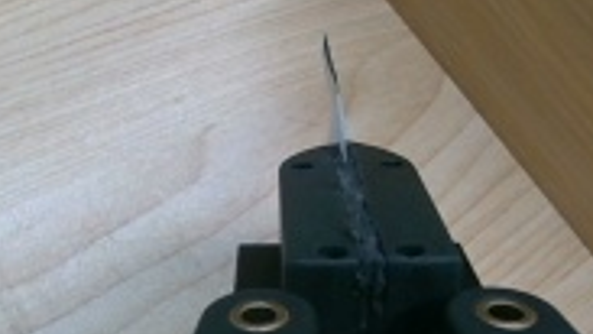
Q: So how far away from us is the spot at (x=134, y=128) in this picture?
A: about 18.2cm
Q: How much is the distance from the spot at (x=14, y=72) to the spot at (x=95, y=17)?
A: about 2.9cm
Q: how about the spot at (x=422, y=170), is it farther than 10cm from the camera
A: yes
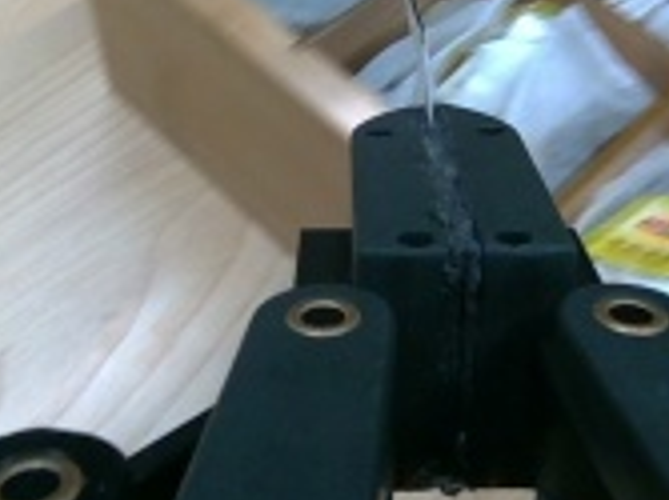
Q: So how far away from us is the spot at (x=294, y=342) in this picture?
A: about 7.2cm
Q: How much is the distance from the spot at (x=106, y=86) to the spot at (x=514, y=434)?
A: about 23.2cm
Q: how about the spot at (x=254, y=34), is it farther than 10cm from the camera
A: yes
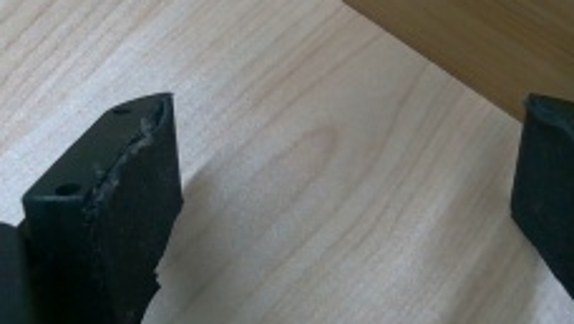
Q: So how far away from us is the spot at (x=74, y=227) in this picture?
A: about 6.6cm
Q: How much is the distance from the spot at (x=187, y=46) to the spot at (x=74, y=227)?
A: about 6.0cm
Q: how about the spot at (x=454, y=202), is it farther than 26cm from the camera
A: no
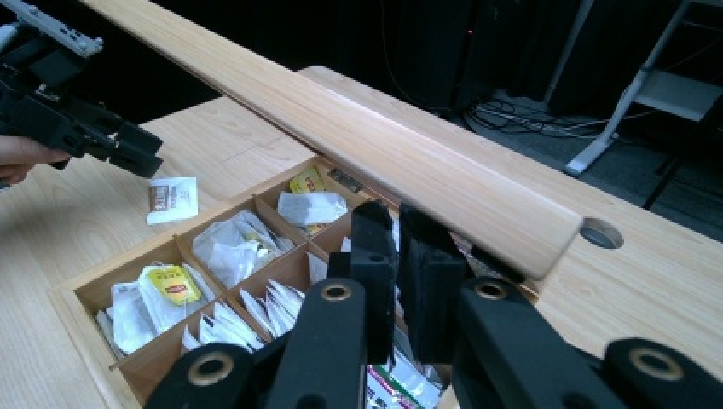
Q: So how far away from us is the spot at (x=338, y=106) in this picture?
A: about 9.3cm
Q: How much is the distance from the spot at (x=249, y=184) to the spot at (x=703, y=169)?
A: about 215.7cm
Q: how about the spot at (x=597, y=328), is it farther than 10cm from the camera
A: yes
